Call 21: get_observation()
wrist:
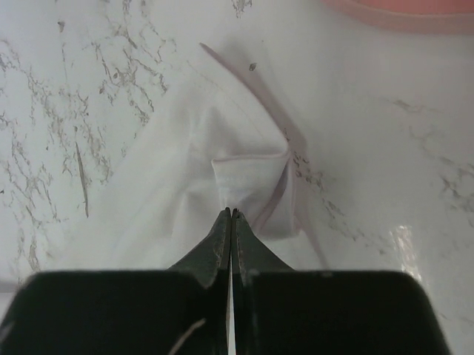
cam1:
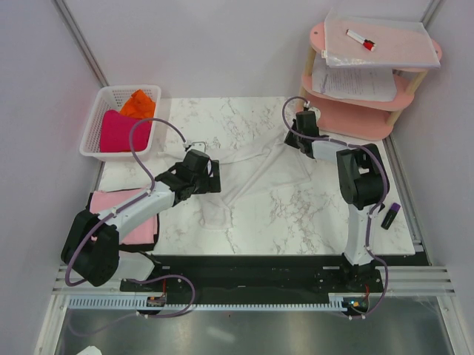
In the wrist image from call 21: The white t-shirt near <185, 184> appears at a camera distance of 7 inches.
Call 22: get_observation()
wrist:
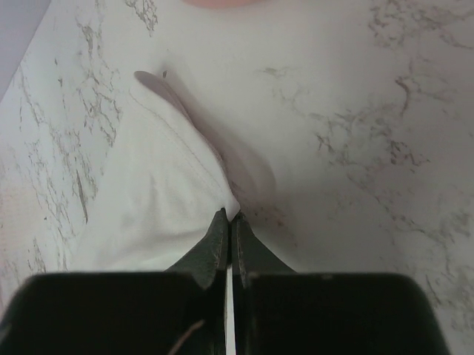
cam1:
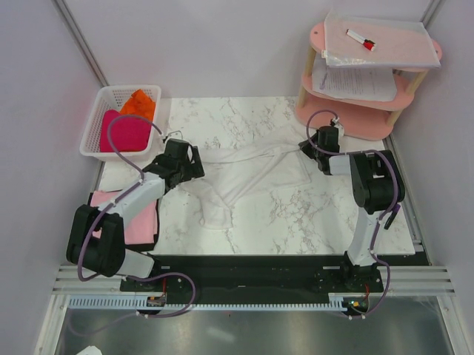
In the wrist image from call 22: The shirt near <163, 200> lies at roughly 7 inches from the camera.
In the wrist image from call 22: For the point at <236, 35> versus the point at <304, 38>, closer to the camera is the point at <304, 38>.
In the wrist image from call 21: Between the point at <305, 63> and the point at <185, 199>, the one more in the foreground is the point at <305, 63>.
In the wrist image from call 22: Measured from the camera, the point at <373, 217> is 4 inches away.
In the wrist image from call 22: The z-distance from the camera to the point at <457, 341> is 4 inches.
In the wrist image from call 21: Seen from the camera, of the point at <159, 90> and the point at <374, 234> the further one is the point at <159, 90>.
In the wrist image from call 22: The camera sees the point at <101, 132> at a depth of 10 inches.
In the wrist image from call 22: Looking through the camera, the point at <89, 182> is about 10 inches away.
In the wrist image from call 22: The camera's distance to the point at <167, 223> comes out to 7 inches.
